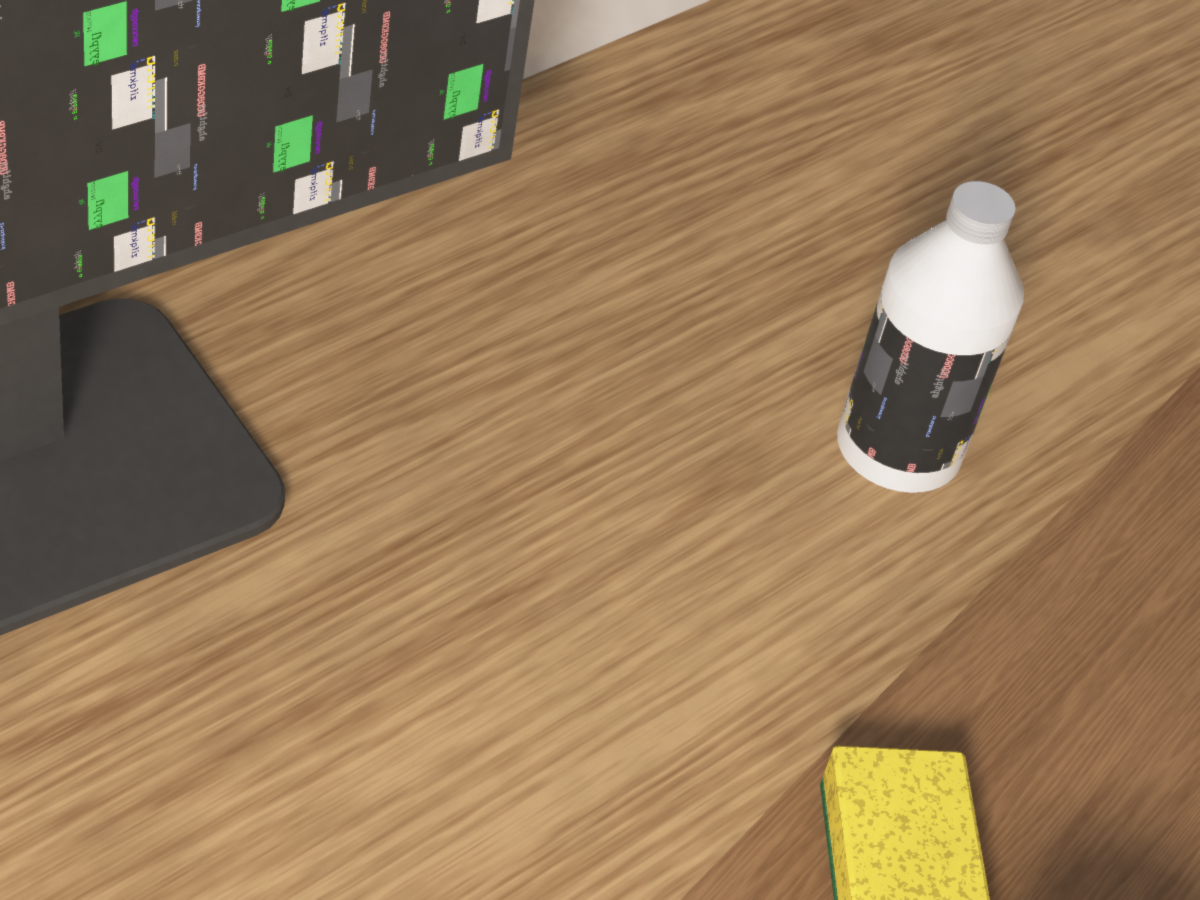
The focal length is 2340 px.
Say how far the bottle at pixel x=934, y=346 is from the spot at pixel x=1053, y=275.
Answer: 9.2 in
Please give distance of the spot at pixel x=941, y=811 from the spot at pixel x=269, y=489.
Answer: 14.0 in
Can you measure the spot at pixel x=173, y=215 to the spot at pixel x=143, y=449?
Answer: 5.4 in
